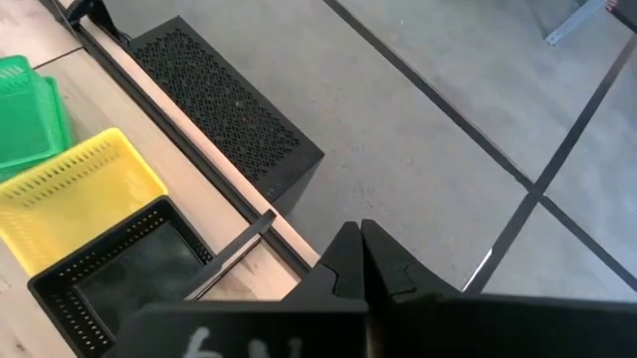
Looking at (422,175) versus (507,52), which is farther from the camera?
(507,52)

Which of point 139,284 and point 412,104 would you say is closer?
point 139,284

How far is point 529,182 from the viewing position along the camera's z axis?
1.80 meters

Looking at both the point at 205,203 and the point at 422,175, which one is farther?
the point at 422,175

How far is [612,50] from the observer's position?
2.49 meters

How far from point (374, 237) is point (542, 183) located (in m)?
2.13

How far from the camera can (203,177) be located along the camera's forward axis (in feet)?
1.54

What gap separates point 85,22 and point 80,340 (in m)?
0.51

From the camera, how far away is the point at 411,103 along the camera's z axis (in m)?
1.80

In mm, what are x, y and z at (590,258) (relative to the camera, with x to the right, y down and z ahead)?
(1441, 419, 1709)

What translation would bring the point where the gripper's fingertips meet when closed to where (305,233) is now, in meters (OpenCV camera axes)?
(-0.091, 0.210, 1.283)

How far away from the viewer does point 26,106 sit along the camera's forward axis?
0.43m

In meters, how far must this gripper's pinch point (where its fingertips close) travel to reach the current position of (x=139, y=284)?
0.38

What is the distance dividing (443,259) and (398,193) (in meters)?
0.37

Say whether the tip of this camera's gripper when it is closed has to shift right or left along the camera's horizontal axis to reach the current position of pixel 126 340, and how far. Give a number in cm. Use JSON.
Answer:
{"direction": "left", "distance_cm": 3.3}

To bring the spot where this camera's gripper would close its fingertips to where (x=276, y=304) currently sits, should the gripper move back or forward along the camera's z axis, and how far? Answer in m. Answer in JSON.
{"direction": "back", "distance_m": 0.074}

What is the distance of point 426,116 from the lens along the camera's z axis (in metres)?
1.79

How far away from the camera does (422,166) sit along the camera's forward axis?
166.4 centimetres

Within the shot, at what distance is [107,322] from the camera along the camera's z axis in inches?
14.44

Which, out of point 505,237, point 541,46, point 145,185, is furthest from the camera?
point 541,46

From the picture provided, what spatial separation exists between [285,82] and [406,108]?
67.8 centimetres

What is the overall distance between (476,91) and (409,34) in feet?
1.80

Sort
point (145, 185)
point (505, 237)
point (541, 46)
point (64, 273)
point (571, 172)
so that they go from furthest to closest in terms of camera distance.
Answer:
point (541, 46), point (571, 172), point (505, 237), point (145, 185), point (64, 273)

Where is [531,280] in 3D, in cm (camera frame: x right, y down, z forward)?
(103.3, 49.9, 157.4)

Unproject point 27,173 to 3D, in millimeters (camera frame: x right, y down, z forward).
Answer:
(-335, -8, 358)

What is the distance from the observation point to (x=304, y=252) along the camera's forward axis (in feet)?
1.63

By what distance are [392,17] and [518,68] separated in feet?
3.04
